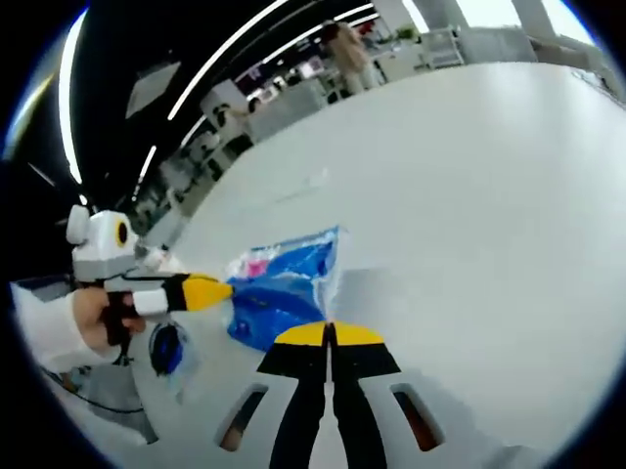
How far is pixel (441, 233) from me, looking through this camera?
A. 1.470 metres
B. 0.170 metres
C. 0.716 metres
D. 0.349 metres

B

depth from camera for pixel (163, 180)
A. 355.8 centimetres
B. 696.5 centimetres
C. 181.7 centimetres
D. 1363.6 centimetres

A

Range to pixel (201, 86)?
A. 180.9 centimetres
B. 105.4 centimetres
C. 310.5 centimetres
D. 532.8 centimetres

C

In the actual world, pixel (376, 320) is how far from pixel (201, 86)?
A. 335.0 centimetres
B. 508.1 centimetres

B

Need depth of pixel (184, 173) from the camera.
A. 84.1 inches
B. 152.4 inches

B

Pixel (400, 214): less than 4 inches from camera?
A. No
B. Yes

A

